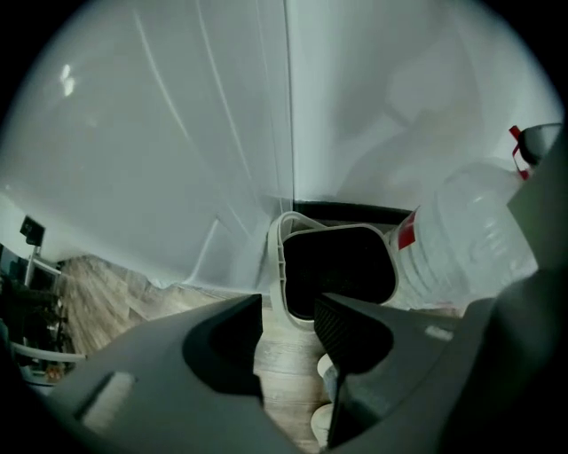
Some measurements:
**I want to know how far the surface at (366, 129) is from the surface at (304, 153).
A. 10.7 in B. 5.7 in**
B

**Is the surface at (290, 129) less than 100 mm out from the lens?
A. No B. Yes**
A

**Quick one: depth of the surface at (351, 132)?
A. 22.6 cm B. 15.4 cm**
A

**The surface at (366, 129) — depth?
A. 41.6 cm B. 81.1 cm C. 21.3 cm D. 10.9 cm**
C

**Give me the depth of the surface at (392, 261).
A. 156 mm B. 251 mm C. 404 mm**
B

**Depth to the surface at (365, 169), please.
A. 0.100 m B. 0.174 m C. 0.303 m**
C

